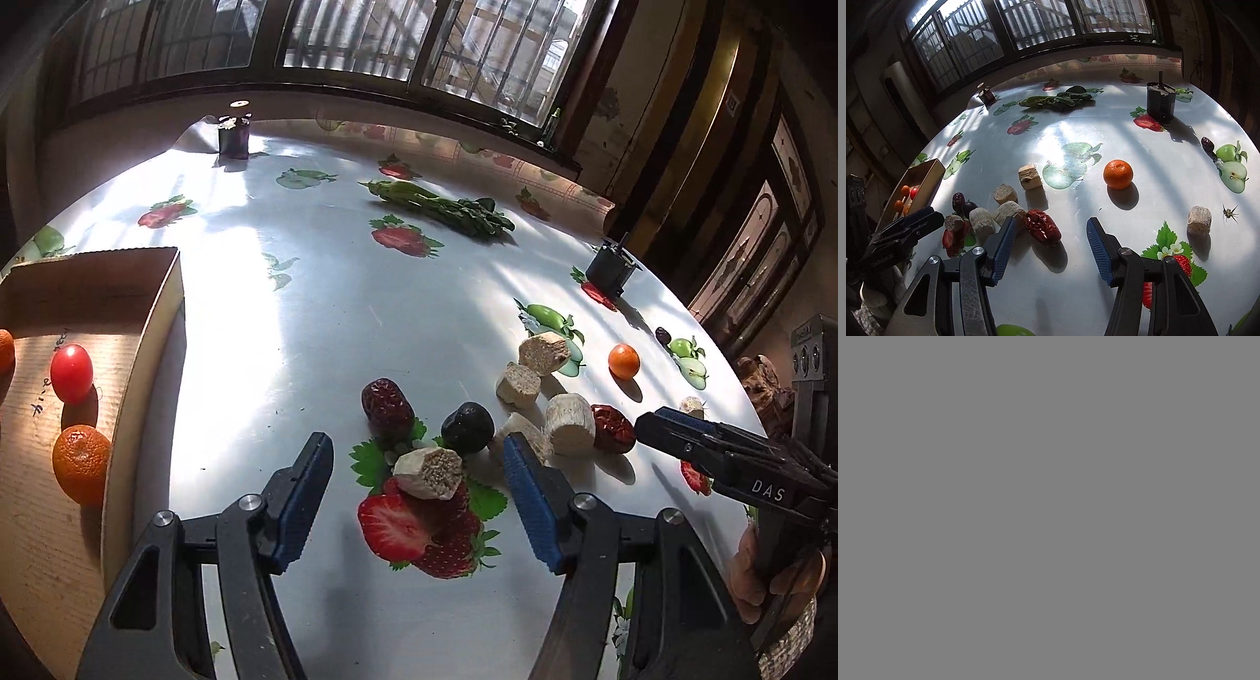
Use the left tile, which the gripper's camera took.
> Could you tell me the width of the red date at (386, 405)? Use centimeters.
Around 2.0 centimeters.
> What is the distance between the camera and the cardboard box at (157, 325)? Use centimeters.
Around 12.8 centimeters.
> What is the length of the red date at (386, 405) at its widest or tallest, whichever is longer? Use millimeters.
Around 32 millimeters.
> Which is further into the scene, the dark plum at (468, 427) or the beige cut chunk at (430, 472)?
The dark plum.
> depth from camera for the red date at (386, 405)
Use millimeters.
Around 149 millimeters.
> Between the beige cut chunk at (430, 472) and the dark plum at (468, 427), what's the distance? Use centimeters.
Around 3.5 centimeters.
